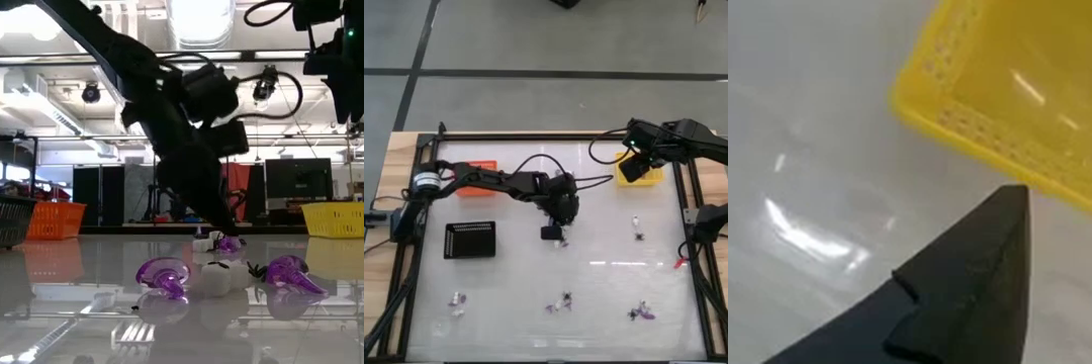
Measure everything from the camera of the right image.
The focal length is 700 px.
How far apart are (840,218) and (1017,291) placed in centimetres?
21.3

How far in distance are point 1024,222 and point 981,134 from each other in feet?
0.566

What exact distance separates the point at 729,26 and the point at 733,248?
8.8cm

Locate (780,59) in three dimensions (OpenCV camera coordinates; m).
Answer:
(-0.050, -0.050, 0.296)

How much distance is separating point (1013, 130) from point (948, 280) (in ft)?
0.720

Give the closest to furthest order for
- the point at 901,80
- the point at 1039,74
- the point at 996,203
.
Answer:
the point at 996,203 < the point at 901,80 < the point at 1039,74

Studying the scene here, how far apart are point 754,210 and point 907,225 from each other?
0.196ft

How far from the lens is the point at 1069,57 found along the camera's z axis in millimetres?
287

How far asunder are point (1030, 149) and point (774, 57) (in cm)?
10.9

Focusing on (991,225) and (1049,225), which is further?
(1049,225)

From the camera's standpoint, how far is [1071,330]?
0.303 m

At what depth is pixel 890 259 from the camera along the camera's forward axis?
0.304 m

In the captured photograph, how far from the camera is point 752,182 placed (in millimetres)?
302

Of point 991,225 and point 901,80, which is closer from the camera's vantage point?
point 991,225

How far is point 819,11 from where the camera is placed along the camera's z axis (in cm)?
29.4

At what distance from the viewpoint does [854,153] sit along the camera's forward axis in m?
0.299

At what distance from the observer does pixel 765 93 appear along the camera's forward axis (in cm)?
29.8

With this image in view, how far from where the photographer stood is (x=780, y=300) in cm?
30.6

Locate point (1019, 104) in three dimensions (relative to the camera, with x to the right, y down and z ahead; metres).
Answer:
(0.046, -0.032, 0.290)

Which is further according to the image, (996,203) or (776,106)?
(776,106)

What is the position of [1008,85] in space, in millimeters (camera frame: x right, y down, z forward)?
(41, -40, 289)

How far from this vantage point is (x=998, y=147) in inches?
10.11

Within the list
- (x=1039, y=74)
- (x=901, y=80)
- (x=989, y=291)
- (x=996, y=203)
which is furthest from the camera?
(x=1039, y=74)
